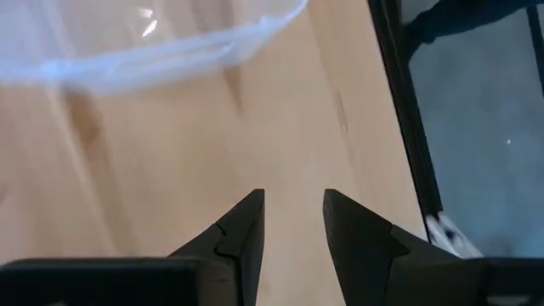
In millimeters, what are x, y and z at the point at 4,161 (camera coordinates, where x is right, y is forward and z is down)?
(-159, 161, 3)

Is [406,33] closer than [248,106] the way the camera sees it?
No

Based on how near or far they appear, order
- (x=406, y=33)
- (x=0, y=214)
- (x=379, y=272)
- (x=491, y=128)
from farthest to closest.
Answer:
(x=491, y=128), (x=406, y=33), (x=0, y=214), (x=379, y=272)

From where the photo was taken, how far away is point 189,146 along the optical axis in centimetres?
18.5

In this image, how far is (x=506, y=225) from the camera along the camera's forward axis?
125.4cm

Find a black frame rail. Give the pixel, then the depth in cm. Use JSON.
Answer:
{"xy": [399, 93], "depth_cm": 21.8}

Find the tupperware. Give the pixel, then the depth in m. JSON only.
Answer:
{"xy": [153, 47], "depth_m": 0.178}

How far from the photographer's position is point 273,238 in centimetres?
20.1

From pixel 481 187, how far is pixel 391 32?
1313mm

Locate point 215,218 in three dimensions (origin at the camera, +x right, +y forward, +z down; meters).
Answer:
(-0.041, 0.191, 0.043)

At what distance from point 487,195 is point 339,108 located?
137.2cm

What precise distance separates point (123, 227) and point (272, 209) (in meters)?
0.099

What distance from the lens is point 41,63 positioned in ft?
0.536

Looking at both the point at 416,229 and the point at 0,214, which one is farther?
the point at 416,229

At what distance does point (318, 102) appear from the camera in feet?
0.675

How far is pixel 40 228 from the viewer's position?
0.166m

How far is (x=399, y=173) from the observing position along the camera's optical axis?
0.737 ft

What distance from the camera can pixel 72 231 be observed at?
170 mm

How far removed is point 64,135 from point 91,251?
0.074 meters
